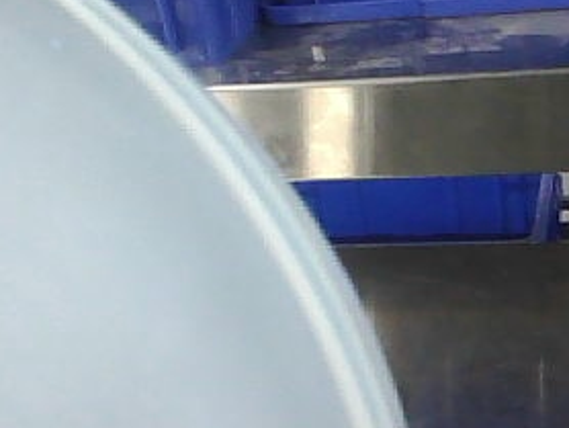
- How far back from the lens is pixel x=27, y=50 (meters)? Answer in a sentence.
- Pixel x=27, y=50 sits 0.139 m from the camera.
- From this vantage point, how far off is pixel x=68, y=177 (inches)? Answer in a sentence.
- Relative to the camera, pixel x=68, y=177 sits at a depth of 5.6 in.
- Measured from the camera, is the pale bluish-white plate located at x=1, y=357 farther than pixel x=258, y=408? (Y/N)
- Y.
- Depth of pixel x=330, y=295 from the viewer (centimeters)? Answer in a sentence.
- Measured from the camera, pixel x=330, y=295 is 10.9 cm away.
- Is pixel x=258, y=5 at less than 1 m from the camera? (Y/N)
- Y.
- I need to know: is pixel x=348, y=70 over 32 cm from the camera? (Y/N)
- Y.
